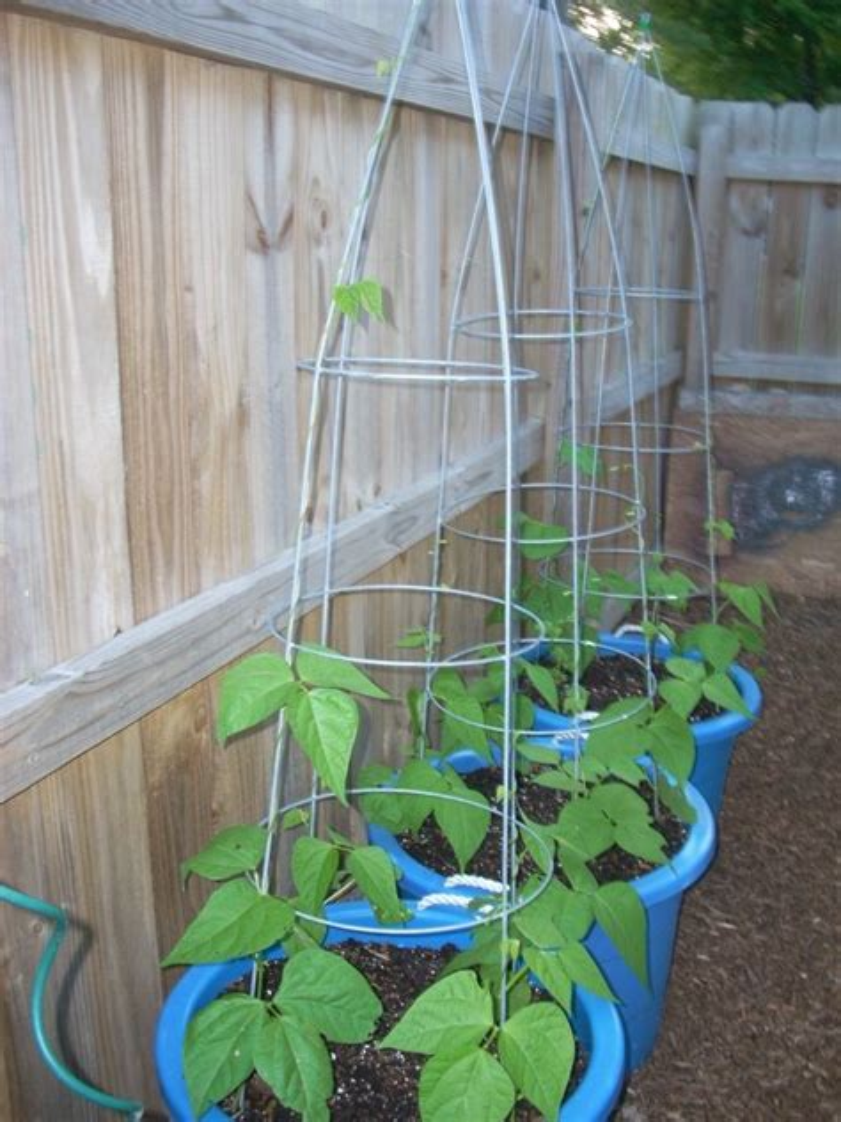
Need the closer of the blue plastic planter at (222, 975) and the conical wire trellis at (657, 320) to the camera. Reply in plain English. Looking at the blue plastic planter at (222, 975) and the conical wire trellis at (657, 320), what sits nearer the lens is the blue plastic planter.
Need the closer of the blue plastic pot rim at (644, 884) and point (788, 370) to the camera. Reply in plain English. Looking at the blue plastic pot rim at (644, 884) and point (788, 370), what sits nearer the lens is the blue plastic pot rim at (644, 884).
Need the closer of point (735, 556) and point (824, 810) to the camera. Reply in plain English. Looking at point (735, 556) and point (824, 810), what sits nearer the lens is point (824, 810).
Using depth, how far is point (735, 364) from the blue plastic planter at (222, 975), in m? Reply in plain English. The straight-line distance between point (735, 364) and the blue plastic planter at (222, 975) is 2.54 meters.
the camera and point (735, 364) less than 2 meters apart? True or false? false
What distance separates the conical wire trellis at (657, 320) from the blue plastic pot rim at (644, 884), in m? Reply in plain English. The vector from the conical wire trellis at (657, 320) to the blue plastic pot rim at (644, 884) has a length of 1.90 meters.
